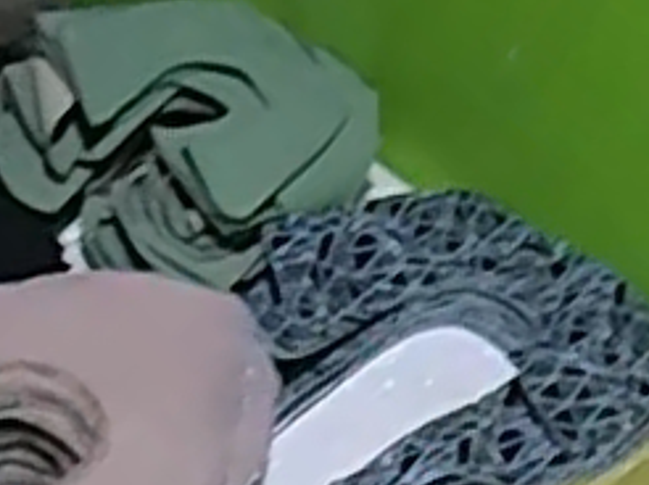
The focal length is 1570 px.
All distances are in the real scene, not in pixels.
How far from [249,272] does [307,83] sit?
120 millimetres

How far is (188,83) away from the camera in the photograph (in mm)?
815

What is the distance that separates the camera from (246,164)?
755 mm

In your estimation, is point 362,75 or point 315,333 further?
point 362,75

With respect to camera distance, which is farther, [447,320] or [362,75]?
[362,75]

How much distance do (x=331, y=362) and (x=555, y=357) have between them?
0.103 meters

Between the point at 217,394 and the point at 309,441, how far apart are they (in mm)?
70

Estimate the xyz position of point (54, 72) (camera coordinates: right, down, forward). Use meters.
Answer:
(-0.133, -0.084, 0.768)

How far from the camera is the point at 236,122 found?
0.780 m

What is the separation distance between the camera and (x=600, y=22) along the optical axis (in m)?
0.728

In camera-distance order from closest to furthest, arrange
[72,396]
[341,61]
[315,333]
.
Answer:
[72,396] → [315,333] → [341,61]

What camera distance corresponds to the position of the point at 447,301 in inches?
30.37

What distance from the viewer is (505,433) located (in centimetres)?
69.3

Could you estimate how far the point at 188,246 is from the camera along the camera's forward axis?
74.5 cm

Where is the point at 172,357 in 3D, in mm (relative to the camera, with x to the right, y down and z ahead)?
(-66, 50, 681)

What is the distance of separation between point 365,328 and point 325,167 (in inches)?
3.30

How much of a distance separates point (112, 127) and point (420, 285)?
17.5 centimetres

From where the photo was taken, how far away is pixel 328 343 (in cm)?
72.9

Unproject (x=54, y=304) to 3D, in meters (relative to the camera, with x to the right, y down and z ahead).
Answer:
(-0.121, 0.028, 0.697)

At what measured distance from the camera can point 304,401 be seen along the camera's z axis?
72.5cm

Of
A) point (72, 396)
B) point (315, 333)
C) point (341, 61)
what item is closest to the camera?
point (72, 396)

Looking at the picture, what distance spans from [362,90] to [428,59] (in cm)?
3.8

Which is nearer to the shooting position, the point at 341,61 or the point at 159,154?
the point at 159,154
